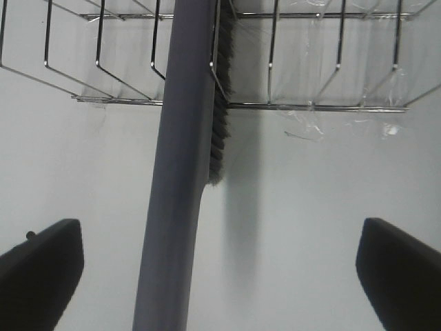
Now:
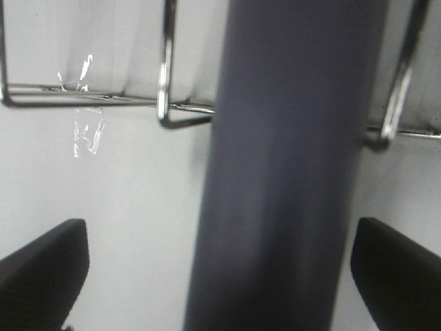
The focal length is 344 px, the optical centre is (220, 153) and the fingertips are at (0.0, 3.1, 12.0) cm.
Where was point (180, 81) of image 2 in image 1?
[151, 90]
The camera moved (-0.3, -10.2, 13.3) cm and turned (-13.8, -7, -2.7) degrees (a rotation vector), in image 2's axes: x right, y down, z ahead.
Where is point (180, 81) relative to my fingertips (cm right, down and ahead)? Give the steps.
Same point in image 1: (151, 90)
Lens distortion: small
Corrected for the turn = (151, 90) rotated by (13.8, 7, 2.7) degrees = (196, -2)
Parallax in y = -2 - 81 = -83 px
Pixels from centre = -2 - 153 = -155 px
Depth = (focal length * move down - pixels from centre * move ahead) / parallax = (344 * (-10.2) - (-155) * 13.3) / (-83) = (-3508.8 - (-2061.5)) / (-83) = -1447.3 / (-83) = 17.4 cm
Right of the camera = (x - centre x) * depth / focal length = (180 - 220) * 17.4 / 344 = -2.0 cm
Down from the camera = (y - centre y) * depth / focal length = (81 - 153) * 17.4 / 344 = -3.6 cm
Offset = (right, down, depth) - fingertips = (-2.0, -3.6, 17.4) - (0.0, 3.1, 12.0) = (-2.0, -6.7, 5.4) cm
Between the fingers? no
